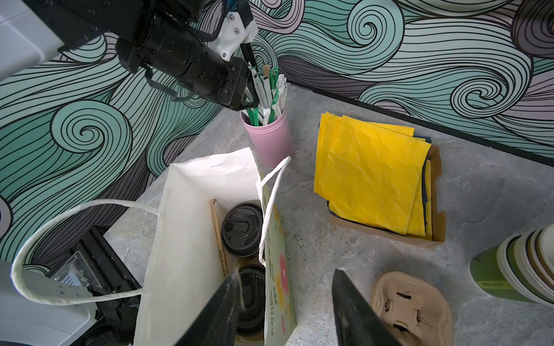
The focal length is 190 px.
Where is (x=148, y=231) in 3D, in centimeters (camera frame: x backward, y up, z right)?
(-52.2, -15.5, -36.6)

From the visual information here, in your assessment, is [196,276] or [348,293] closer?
[348,293]

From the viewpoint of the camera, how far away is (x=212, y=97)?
29.4 cm

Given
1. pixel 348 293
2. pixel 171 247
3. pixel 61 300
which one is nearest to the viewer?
pixel 348 293

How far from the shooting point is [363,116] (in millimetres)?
585

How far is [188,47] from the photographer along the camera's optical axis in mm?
229

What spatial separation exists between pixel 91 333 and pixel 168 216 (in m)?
0.24

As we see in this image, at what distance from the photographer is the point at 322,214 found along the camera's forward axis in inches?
18.28

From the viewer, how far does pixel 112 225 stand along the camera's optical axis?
60.3 cm

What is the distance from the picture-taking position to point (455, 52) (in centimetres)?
42.0

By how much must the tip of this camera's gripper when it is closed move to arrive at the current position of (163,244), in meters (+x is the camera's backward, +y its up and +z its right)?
(-0.128, -0.029, -0.138)

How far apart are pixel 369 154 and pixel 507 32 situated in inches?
12.26

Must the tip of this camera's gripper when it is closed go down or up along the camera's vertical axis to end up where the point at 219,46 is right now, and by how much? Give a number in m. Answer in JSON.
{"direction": "up", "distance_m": 0.217}

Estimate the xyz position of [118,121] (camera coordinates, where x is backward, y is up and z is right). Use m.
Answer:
(-0.518, 0.122, -0.443)

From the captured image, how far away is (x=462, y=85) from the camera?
0.46m

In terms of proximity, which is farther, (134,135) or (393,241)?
(134,135)

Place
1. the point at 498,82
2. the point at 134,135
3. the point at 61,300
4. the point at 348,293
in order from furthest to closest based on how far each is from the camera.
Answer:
the point at 134,135 → the point at 498,82 → the point at 61,300 → the point at 348,293

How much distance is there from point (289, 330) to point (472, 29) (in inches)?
22.65

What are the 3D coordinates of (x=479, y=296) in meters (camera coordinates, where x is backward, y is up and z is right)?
(-0.344, -0.211, 0.344)

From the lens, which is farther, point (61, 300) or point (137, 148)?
point (137, 148)

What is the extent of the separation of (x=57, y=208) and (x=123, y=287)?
253 mm

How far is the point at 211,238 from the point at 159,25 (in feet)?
0.92

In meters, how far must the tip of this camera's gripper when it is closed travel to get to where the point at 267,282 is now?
0.10

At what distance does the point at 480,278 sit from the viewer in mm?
331

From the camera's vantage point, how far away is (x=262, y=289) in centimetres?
7.9

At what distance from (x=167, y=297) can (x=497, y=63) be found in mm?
678

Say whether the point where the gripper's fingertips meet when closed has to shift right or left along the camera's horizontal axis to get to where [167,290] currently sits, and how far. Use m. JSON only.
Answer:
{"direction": "left", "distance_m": 0.129}
